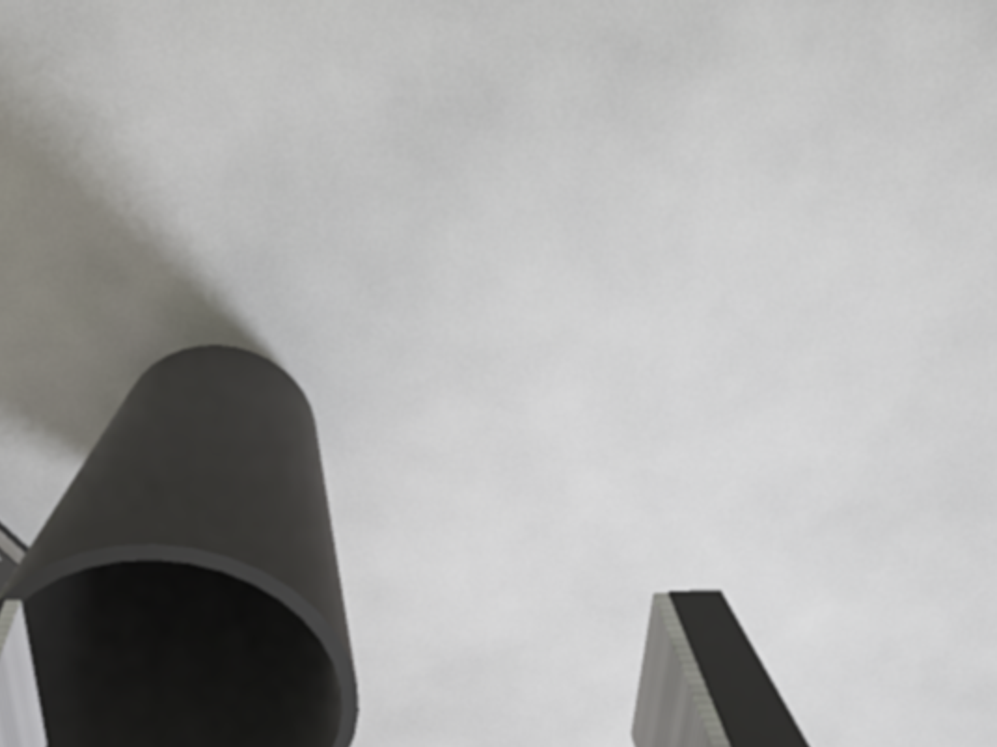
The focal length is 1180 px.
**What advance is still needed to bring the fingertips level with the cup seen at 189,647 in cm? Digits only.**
10.7

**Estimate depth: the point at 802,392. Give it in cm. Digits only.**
28.8

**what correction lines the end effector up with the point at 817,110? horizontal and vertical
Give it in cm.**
10.4 to the right, 1.8 up

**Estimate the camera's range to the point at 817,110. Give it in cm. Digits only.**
25.4

